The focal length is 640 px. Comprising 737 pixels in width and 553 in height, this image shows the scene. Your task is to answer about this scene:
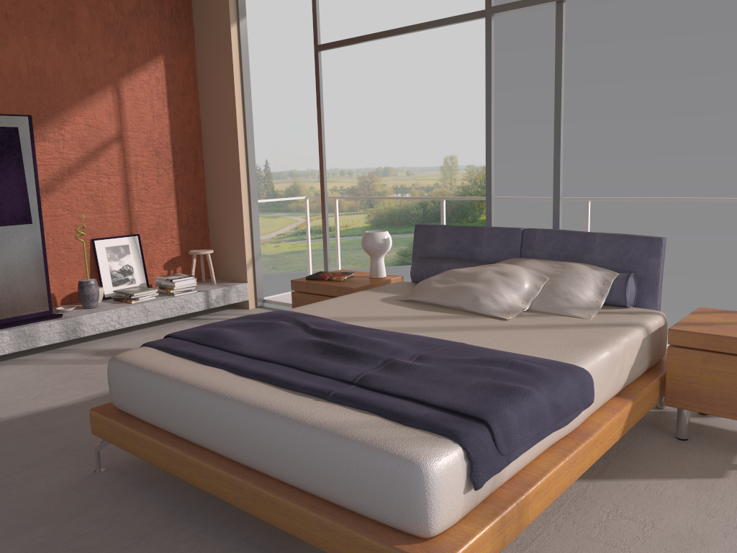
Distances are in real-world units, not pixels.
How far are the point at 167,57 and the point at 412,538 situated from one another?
5576 mm

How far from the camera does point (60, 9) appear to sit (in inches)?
211

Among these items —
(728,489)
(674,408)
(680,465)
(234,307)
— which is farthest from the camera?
(234,307)

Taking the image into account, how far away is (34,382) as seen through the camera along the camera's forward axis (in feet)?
14.3

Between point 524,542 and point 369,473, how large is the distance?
2.70ft

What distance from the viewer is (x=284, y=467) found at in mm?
2131

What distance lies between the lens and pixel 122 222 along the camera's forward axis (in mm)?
5950

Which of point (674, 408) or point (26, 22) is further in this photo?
point (26, 22)

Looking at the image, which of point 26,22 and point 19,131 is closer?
point 19,131

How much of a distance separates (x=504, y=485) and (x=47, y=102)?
16.4ft

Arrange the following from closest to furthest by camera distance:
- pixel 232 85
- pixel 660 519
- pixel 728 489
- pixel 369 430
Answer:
pixel 369 430, pixel 660 519, pixel 728 489, pixel 232 85

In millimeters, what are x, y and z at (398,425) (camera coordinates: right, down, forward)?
(94, 467, 2006)

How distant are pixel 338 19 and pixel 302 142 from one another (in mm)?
4460

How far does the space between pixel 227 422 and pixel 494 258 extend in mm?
2340

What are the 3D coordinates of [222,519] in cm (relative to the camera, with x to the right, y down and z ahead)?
(-59, 97, 255)

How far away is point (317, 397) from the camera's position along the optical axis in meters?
2.27

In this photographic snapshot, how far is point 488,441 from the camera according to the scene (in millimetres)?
1942

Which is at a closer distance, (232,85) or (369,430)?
(369,430)

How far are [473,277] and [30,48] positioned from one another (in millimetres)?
4159

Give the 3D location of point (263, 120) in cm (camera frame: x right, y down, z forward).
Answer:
(-369, -549, 2247)

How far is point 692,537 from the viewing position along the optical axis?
2324 mm

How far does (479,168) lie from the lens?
24.1 metres

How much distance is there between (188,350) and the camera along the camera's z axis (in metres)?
2.87
